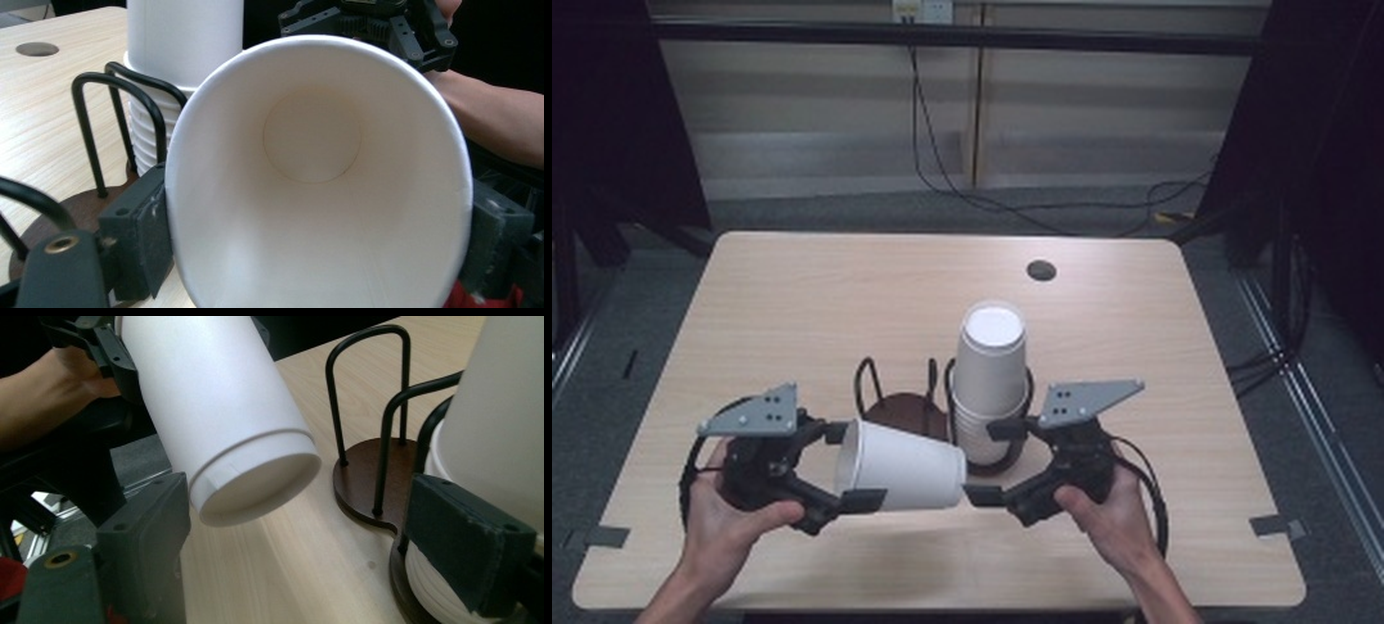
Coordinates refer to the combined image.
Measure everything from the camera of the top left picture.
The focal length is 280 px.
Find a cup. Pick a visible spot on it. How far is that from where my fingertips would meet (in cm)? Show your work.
Where the fingertips would meet: at (296, 172), depth ≈ 11.4 cm
Cup: at (313, 193), depth ≈ 14.6 cm
Forward = object depth - fingertip depth = 14.6 - 11.4 = 3.2 cm
Right of the fingertips ≈ 1.2 cm
Down from the fingertips ≈ 1.3 cm
Straight-line distance = √(forward² + right² + down²) = √(3.2² + 1.2² + 1.3²) = 3.7 cm
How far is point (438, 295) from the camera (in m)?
0.07
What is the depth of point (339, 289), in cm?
9.0
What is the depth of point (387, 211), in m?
0.10
